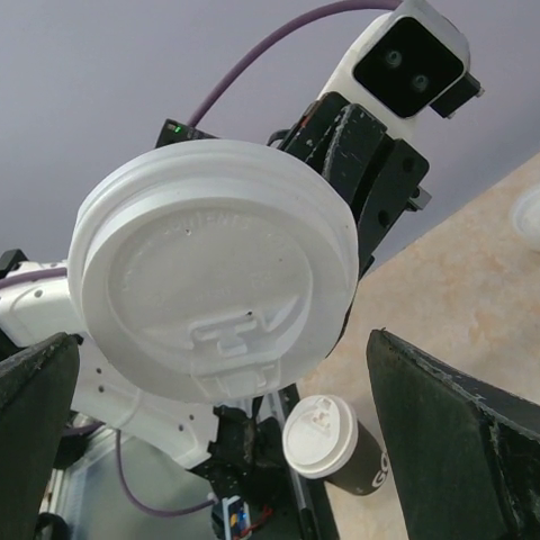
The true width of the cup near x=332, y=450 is 78 millimetres.
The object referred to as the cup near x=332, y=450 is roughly 124 millimetres long.
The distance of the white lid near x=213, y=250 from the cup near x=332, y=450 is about 412 millimetres.
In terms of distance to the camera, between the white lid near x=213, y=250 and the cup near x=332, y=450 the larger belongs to the cup.
